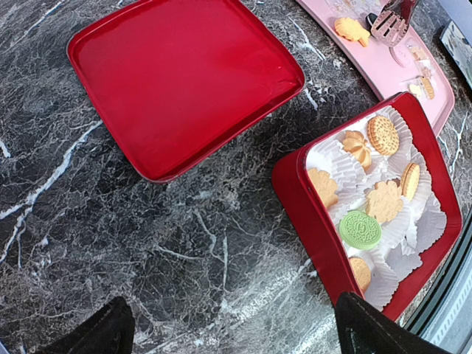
### To approach the red lid from its side facing toward the gripper, should you come in from the left or right, in the camera's view? Format: JSON
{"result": "right"}

### Should a person facing the camera turn left to look at the pink tray at (384,74)? Format: JSON
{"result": "yes"}

